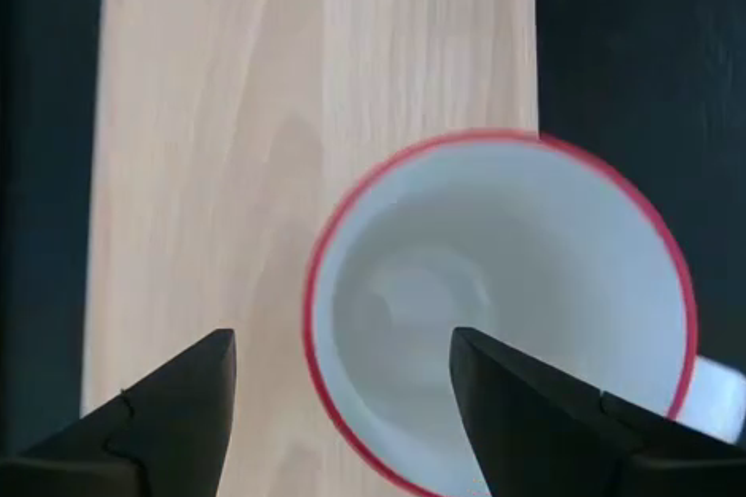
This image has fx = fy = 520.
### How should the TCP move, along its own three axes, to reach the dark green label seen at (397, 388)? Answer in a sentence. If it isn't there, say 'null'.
null

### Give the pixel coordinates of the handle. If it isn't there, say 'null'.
(716, 396)

